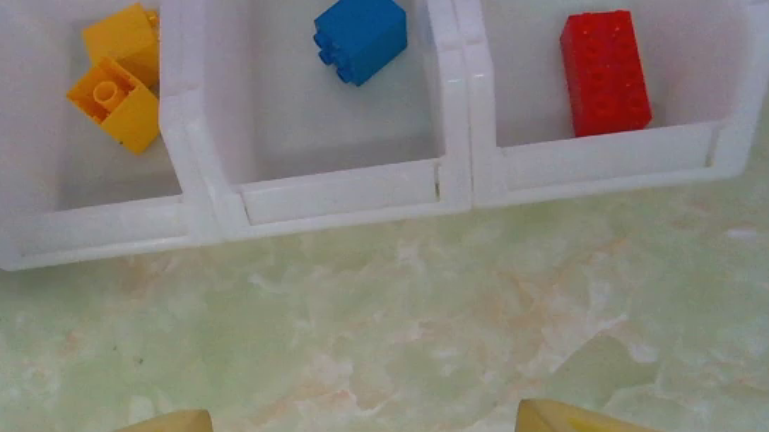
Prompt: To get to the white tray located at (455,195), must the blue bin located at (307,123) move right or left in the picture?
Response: right

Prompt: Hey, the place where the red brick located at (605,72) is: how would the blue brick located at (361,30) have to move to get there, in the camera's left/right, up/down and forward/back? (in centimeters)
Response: 12.2 right, 2.6 down, 1.5 back

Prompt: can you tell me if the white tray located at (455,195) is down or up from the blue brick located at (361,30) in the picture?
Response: down

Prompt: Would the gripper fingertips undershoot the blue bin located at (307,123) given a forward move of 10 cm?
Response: yep

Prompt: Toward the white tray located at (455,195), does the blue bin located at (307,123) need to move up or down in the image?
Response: down

